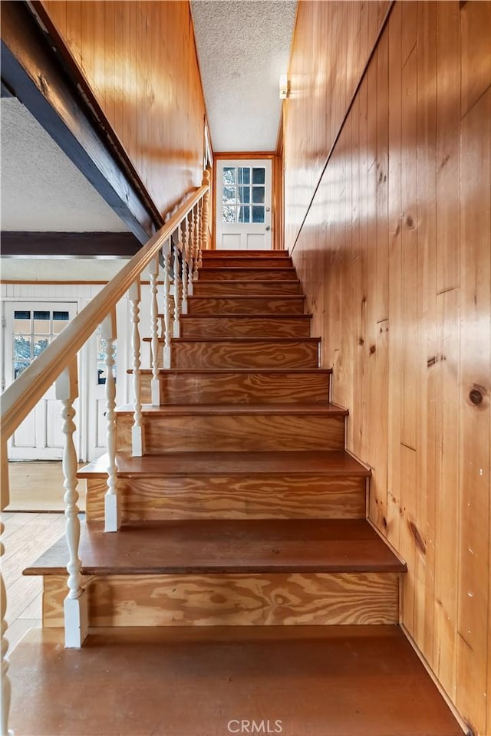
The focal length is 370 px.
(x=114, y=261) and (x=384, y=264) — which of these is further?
(x=114, y=261)

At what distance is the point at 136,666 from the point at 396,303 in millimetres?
1178

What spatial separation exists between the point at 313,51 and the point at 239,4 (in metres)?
1.13

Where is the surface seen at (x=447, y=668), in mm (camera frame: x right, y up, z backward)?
(446, -665, -813)

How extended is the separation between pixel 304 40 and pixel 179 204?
164 centimetres

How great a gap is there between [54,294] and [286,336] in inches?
129

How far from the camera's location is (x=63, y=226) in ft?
7.66

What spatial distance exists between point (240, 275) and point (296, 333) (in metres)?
1.02

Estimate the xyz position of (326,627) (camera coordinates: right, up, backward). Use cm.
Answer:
(23, -72, -103)

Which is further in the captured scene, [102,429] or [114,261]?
[102,429]

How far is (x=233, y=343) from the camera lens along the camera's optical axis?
6.77 feet

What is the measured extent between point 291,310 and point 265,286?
14.5 inches

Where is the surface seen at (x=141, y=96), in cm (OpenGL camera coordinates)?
(-51, 133, -181)

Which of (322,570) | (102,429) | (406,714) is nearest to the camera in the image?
(406,714)

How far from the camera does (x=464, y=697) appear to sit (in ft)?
2.49

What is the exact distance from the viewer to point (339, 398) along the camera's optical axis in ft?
5.60

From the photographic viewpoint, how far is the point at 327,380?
187cm

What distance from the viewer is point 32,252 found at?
246 centimetres

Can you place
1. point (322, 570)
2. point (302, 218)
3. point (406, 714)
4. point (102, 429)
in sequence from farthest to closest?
point (102, 429) → point (302, 218) → point (322, 570) → point (406, 714)

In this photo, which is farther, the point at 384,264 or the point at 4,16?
the point at 384,264

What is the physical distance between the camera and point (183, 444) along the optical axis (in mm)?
1553

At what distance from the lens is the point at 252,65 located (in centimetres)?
378

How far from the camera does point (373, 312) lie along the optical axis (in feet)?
4.17
